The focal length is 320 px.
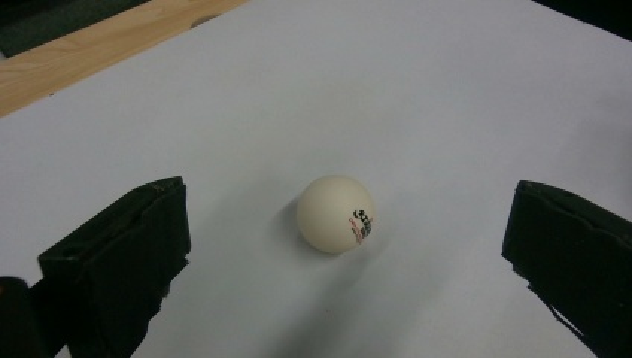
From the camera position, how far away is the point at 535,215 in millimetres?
72

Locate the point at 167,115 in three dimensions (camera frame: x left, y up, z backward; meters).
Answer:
(0.104, 0.045, -0.225)

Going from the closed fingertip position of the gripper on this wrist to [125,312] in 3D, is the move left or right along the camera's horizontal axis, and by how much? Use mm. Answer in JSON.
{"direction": "left", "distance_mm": 47}

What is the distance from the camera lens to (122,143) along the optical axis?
21.0 cm

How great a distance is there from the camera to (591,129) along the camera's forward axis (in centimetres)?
24.2

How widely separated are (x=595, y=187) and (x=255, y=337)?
0.233 m

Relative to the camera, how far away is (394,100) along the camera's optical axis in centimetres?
24.6

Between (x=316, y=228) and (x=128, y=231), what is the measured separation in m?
0.101

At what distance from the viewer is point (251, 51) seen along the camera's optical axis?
268 millimetres

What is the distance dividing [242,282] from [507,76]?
10.37 inches

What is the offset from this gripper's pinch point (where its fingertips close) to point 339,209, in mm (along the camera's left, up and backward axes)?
(-1, -7, -38)

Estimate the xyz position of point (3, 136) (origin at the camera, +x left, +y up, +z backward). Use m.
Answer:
(0.202, 0.028, -0.208)

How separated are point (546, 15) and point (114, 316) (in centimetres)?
42.2

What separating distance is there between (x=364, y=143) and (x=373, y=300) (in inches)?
4.05

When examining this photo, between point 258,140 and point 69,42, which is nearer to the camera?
point 258,140

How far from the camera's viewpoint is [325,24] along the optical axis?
0.294m

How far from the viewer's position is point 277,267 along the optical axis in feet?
0.565

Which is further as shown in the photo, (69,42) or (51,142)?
(69,42)

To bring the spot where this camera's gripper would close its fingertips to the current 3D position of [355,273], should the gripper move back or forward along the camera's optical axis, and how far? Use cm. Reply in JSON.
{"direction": "forward", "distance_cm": 5.9}

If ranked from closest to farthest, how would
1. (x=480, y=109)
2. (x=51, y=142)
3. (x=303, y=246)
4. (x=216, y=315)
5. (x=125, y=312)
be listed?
(x=125, y=312) < (x=216, y=315) < (x=303, y=246) < (x=51, y=142) < (x=480, y=109)

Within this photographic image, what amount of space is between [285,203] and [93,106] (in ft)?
0.514

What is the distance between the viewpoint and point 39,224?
0.177 metres

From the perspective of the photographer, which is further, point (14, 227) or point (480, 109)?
point (480, 109)

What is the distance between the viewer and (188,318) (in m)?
0.156

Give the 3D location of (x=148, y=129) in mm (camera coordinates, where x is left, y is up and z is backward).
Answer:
(113, 34, -218)

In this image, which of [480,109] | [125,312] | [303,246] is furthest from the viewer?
[480,109]

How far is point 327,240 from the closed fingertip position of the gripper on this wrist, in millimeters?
50
